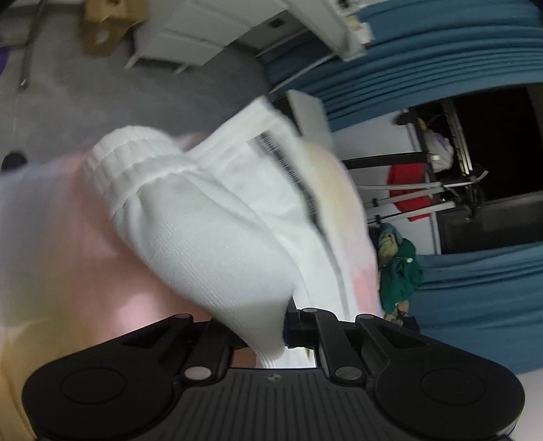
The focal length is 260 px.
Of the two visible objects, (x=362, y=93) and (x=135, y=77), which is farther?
(x=362, y=93)

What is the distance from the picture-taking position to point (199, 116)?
1232 mm

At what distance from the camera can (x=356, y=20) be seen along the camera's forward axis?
1235 millimetres

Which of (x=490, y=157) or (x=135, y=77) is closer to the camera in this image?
(x=135, y=77)

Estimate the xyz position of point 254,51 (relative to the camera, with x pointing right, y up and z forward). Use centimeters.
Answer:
(-14.6, 137.0, 177.2)

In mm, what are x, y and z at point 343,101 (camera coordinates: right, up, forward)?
(513, 869, 1692)

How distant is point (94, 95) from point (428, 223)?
2.140 metres

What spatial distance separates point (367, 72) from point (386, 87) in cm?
17.6

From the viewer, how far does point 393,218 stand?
3.909ft

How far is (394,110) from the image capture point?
1553mm

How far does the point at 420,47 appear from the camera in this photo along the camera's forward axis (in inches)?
51.22

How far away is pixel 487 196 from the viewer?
1493mm

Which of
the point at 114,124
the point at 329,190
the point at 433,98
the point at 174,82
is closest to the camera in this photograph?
the point at 329,190

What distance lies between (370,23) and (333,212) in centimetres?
177.4

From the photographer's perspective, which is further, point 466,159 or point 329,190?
point 466,159

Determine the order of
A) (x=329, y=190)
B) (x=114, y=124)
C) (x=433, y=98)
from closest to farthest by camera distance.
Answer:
(x=329, y=190) → (x=114, y=124) → (x=433, y=98)

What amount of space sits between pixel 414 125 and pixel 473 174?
0.746m

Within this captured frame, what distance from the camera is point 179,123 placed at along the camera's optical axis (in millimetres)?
1118

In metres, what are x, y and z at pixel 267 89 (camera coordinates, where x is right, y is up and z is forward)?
(-0.034, 1.014, 1.829)

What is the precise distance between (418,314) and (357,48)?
202.8 centimetres

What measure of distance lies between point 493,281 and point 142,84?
2510mm

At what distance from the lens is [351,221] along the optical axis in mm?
616

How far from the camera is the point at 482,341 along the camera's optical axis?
1497 millimetres
